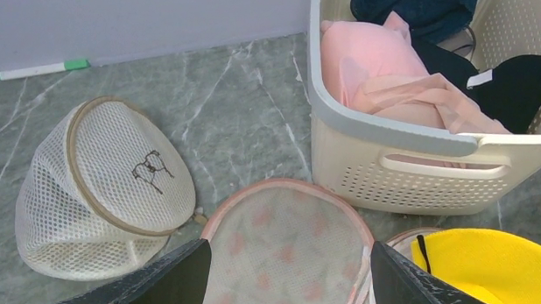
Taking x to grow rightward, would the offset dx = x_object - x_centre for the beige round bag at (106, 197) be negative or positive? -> negative
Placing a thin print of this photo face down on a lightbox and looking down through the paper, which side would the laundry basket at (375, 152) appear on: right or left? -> left
